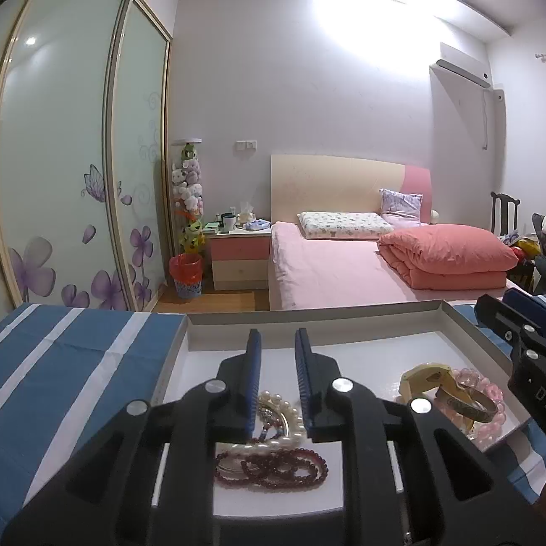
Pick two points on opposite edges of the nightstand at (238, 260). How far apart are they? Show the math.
True size ≈ 45.4 cm
Opposite edges: (238, 228), (239, 289)
Size in pixels = √((239 − 238)² + (289 − 228)²) = 61 px
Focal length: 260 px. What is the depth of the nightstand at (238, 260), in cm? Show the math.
Depth = focal length × true size ÷ size in pixels = 260 × 45.4 ÷ 61 = 193.5 cm
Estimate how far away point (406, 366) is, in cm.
22.9
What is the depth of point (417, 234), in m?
1.111
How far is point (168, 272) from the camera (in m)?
2.017
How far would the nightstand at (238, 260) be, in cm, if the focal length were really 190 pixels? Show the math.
Depth = focal length × true size ÷ size in pixels = 190 × 45.4 ÷ 61 = 141.4 cm
